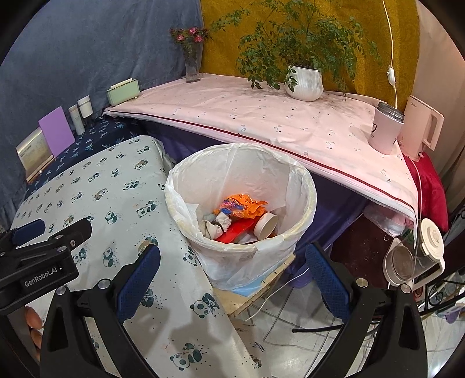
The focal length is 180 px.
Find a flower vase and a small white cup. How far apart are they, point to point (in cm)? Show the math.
Flower vase: pixel (192, 64), depth ≈ 90.5 cm
Small white cup: pixel (266, 224), depth ≈ 39.4 cm
Offset across the image ≈ 96.1 cm
Depth offset = 90.5 − 39.4 = 51.1 cm
Total distance = √(offset across the image² + depth offset²) = √(96.1² + 51.1²) = 108.8 cm
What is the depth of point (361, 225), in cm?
53.8
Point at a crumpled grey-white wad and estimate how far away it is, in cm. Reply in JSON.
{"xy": [213, 227], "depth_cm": 36.7}
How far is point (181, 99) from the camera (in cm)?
64.7
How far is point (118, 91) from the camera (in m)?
0.707
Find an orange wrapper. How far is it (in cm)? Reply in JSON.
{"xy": [247, 206], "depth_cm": 40.3}
